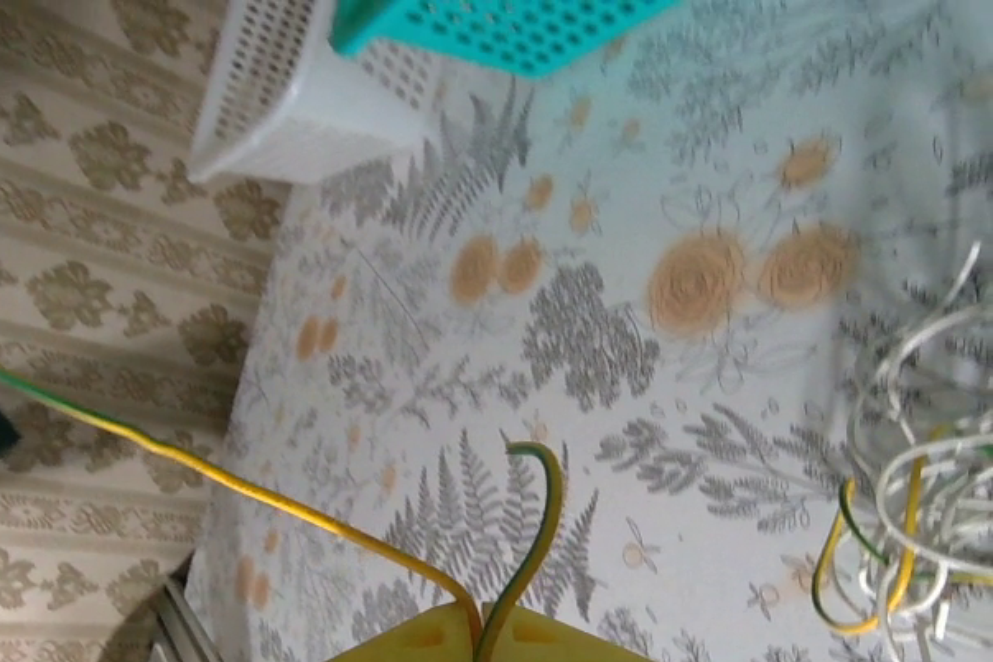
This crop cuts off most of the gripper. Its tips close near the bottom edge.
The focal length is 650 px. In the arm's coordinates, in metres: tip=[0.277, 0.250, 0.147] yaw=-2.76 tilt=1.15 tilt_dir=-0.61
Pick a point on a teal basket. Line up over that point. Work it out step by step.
Teal basket: pixel (522, 37)
Where the gripper would land: (867, 652)
Gap right in the picture: about -0.062 m
Gap up in the picture: about 0.270 m
Picture right, in the arm's axes = (cos(yaw), sin(yaw)) = (cos(-2.76), sin(-2.76)) = (-0.928, -0.372)
Picture up, in the arm's axes = (-sin(yaw), cos(yaw)) = (0.372, -0.928)
Move = gap right * picture right + gap up * picture up = -0.062 * (-0.928, -0.372) + 0.270 * (0.372, -0.928) = (0.158, -0.227) m
Target = tip + move = (0.277, 0.250) + (0.158, -0.227) = (0.435, 0.023) m
Length of the move = sqrt(0.158^2 + (-0.227)^2) = 0.277 m
Already lined up (within 0.02 m)? 0.277 >= 0.02, so no
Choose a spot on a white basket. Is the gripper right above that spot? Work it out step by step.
White basket: pixel (295, 111)
Where the gripper would land: (867, 652)
Gap right in the picture: about -0.184 m
Gap up in the picture: about 0.290 m
Picture right, in the arm's axes = (cos(yaw), sin(yaw)) = (cos(-2.76), sin(-2.76)) = (-0.928, -0.372)
Picture up, in the arm's axes = (-sin(yaw), cos(yaw)) = (0.372, -0.928)
Move = gap right * picture right + gap up * picture up = -0.184 * (-0.928, -0.372) + 0.290 * (0.372, -0.928) = (0.279, -0.201) m
Target = tip + move = (0.277, 0.250) + (0.279, -0.201) = (0.556, 0.049) m
Length of the move = sqrt(0.279^2 + (-0.201)^2) = 0.344 m
Lined up (within 0.02 m)? 0.344 >= 0.02, so no
